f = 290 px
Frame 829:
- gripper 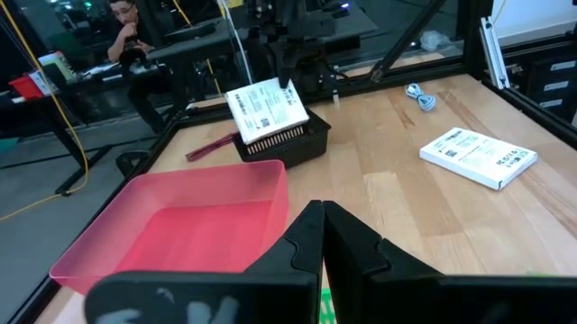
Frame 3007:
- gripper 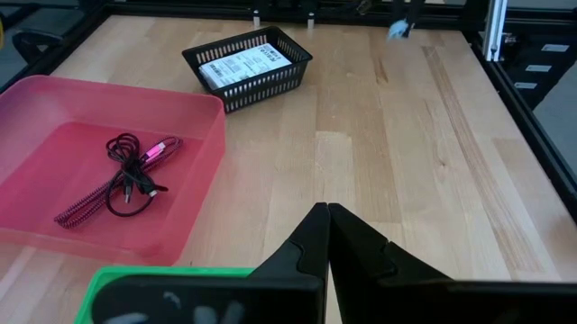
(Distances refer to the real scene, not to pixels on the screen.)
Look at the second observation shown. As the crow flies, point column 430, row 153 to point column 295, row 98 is eight inches.
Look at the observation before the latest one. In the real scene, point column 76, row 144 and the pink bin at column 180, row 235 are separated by one hundred eleven inches, point to point.
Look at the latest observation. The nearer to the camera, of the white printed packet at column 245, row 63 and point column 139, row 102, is point column 139, row 102.
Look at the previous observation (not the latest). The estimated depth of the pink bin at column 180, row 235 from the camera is seventeen inches.
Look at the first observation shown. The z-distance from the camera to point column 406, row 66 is twenty-eight inches.
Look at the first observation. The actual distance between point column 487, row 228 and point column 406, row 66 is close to twenty inches.
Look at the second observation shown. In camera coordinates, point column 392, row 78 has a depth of nineteen inches.
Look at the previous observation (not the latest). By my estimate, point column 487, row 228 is thirteen inches from the camera.
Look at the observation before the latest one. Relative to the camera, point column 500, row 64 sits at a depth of twenty-three inches.
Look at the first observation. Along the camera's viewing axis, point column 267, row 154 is nineteen inches out.
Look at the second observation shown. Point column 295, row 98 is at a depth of seventeen inches.
